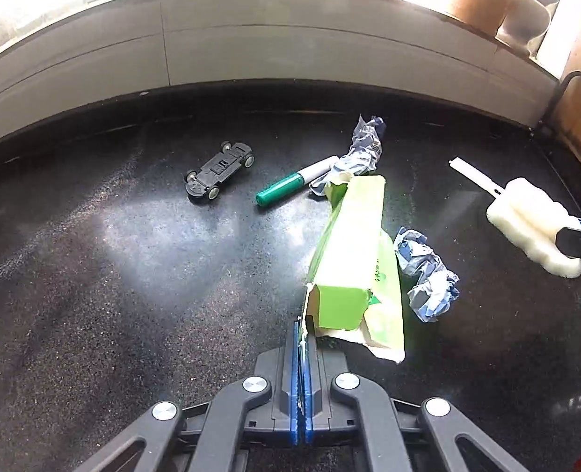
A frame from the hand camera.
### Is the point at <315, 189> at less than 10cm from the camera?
No

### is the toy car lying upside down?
yes, wheels up

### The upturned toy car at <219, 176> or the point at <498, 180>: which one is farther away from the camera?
The point at <498, 180>

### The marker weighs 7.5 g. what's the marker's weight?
7.5 g

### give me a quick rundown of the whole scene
A gripper is reaching over a speckled black surface with a curved pale wall behind it. A torn light green carton sits at the gripper tips, with crumpled wrappers and a green and white marker near it. There's also an upside-down toy car on the left and a white spongy thing with a handle on the right.

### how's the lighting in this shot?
bright from the back, with glare on the surface

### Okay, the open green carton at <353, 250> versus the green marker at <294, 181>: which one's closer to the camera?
The open green carton

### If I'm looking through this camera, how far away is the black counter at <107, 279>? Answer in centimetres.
20.0cm

